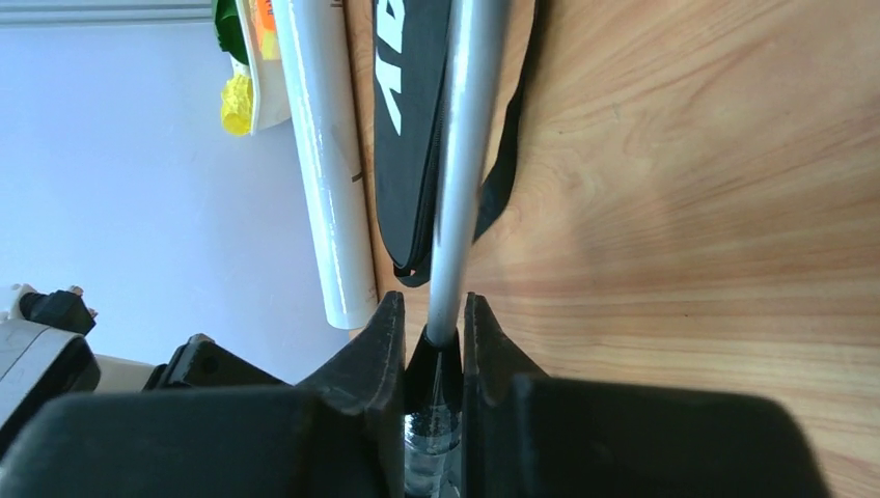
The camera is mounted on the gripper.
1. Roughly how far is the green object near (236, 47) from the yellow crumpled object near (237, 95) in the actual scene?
Around 187 millimetres
